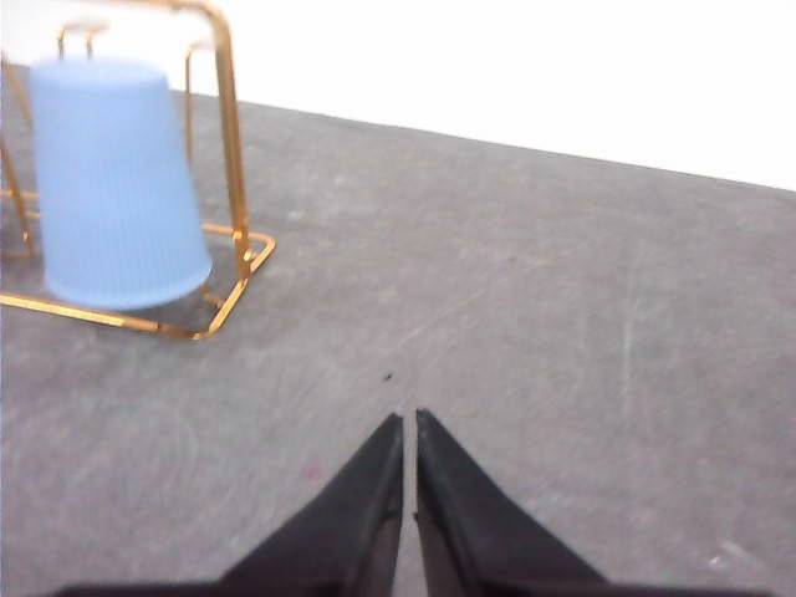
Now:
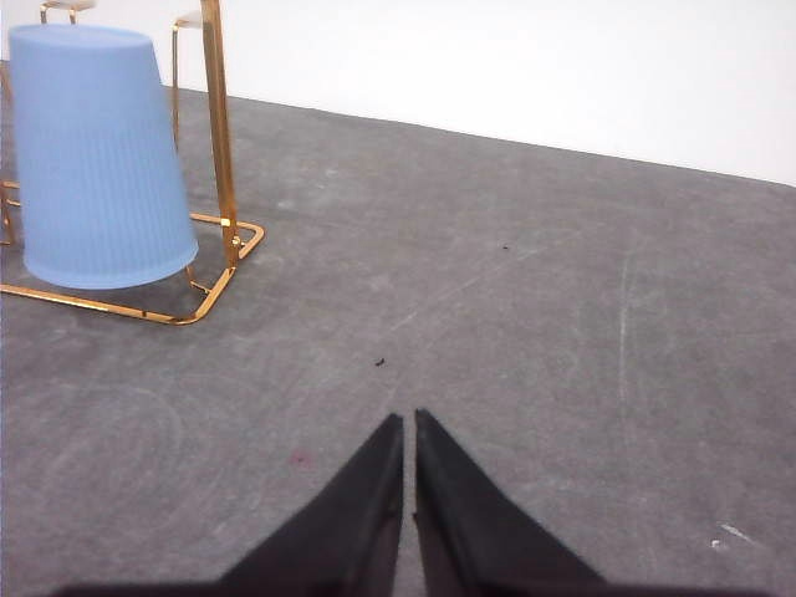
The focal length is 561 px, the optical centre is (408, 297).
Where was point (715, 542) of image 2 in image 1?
[715, 560]
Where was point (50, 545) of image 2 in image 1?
[72, 558]
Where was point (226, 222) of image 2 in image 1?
[238, 234]
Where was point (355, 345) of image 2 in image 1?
[363, 359]
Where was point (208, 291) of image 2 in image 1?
[221, 305]
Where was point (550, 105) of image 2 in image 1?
[558, 112]
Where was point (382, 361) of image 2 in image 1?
[390, 375]
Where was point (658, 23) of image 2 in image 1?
[667, 31]
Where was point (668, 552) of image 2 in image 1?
[667, 570]
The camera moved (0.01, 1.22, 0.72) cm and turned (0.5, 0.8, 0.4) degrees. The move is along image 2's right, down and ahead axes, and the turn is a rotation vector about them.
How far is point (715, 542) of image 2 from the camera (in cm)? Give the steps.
Same point in image 1: (715, 560)
Lens distortion: small
With the camera's turn undone = (715, 560) rotated by (-0.5, -0.8, -0.4) degrees = (708, 562)
Disparity in y = 562 - 542 = 20 px
Pixels from centre = 562 - 297 = 265 px
Depth = (focal length × move down - pixels from centre × move ahead) / disparity = (561 × 1.22 - 265 × 0.72) / 20 = (684.42 - 190.8) / 20 = 493.62 / 20 = 24.7 cm
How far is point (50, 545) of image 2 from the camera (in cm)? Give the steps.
Same point in image 1: (72, 558)
Lens distortion: small
With the camera's turn undone = (72, 558) rotated by (-0.5, -0.8, -0.4) degrees = (62, 569)
Disparity in y = 569 - 545 = 24 px
Pixels from centre = 569 - 297 = 272 px
Depth = (focal length × move down - pixels from centre × move ahead) / disparity = (561 × 1.22 - 272 × 0.72) / 24 = (684.42 - 195.84) / 24 = 488.58 / 24 = 20.4 cm
